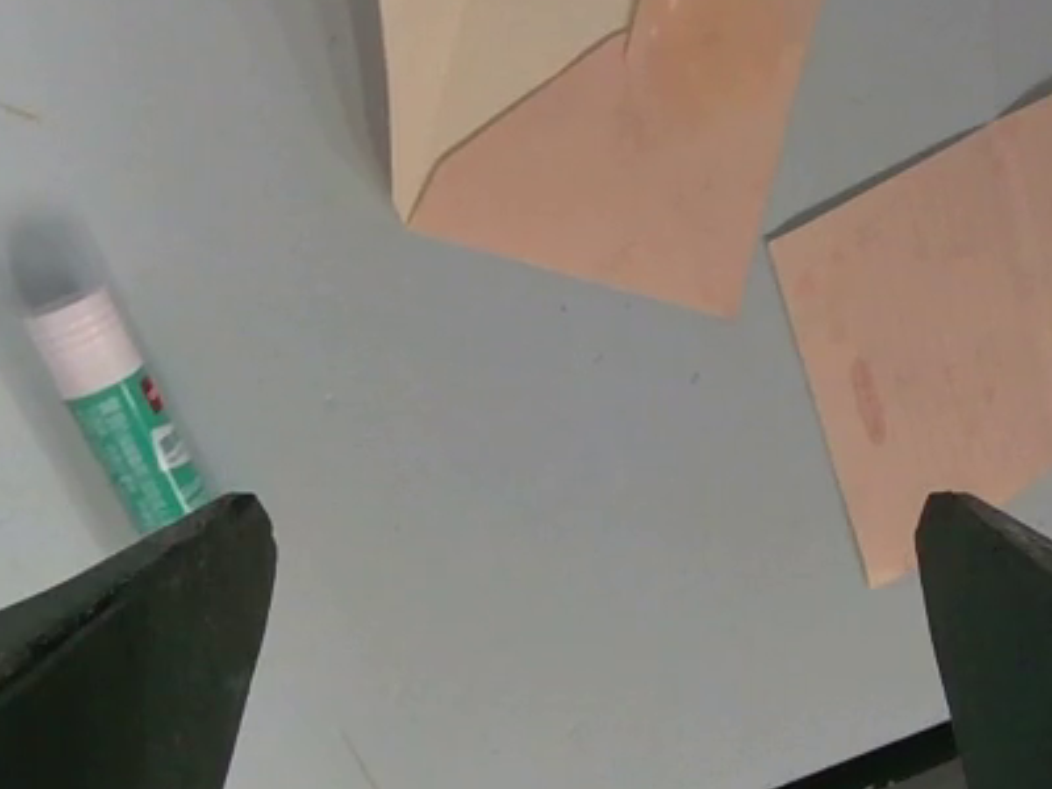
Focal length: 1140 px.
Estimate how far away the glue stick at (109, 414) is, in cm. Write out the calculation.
Actual span ≈ 2.0 cm
Endpoints: (82, 429), (159, 388)
Apparent span = √((159 − 82)² + (429 − 388)²) = 87 px
Distance = focal length × actual span ÷ apparent span = 1140 × 2.0 ÷ 87 = 26.2 cm
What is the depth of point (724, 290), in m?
0.362
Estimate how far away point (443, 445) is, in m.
0.327
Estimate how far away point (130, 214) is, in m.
0.277
